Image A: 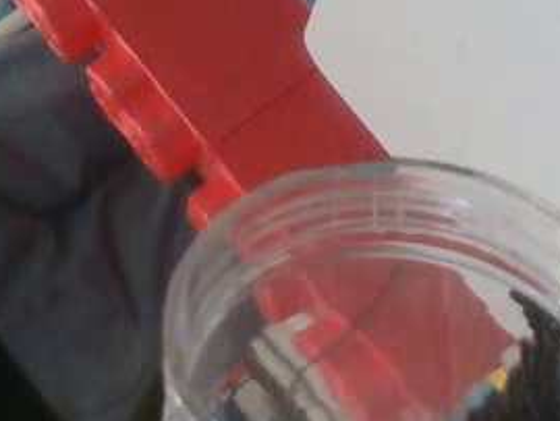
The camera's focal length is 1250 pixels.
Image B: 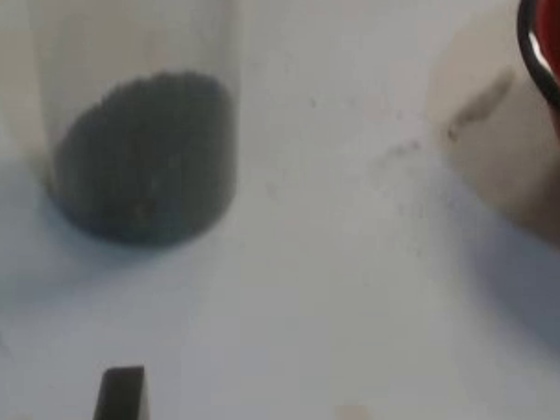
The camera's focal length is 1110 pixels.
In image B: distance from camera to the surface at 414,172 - 39.3 centimetres.
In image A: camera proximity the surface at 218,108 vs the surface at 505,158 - The surface at 505,158.
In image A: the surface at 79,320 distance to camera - 113.7 centimetres.
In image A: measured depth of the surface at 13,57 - 121.6 centimetres.
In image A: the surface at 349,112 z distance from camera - 105.3 centimetres.
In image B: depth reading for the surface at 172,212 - 35.1 centimetres.
